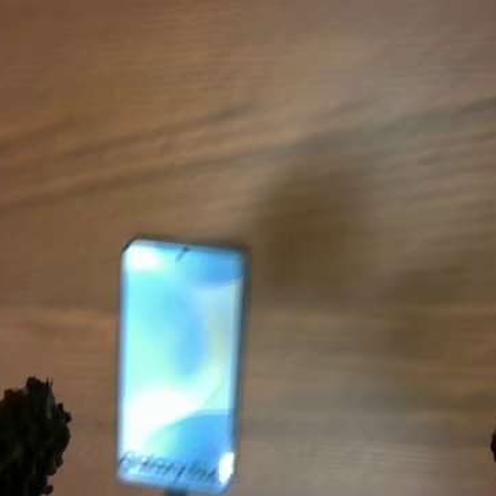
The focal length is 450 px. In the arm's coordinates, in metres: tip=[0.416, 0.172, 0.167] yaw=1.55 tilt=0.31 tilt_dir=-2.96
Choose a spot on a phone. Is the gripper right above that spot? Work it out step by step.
Phone: at (183, 280)
Where the gripper would land: (312, 269)
Gap right in the image ≈ -0.075 m
Gap up in the image ≈ -0.007 m
Image right, in the arm's axes = (cos(yaw), sin(yaw)) = (cos(1.55), sin(1.55)) = (0.021, 1.000)
Image up, in the arm's axes = (-sin(yaw), cos(yaw)) = (-1.000, 0.021)
Move = gap right × image right + gap up × image up = -0.075 × (0.021, 1.000) + (-0.007) × (-1.000, 0.021) = (0.005, -0.075) m
Goal = tip + move = (0.416, 0.172) + (0.005, -0.075) = (0.421, 0.097) m
Length of the move = √(0.005² + (-0.075)²) = 0.075 m
Lined up (within 0.02 m)? 0.075 ≥ 0.02, so no
